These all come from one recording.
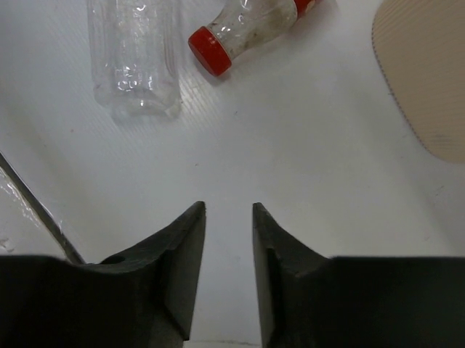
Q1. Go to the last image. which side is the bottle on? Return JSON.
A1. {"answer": "left"}

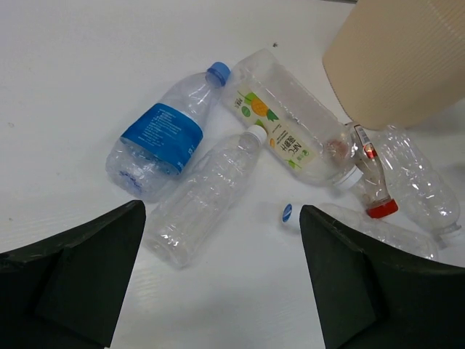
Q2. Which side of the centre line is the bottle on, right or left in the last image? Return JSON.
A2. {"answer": "left"}

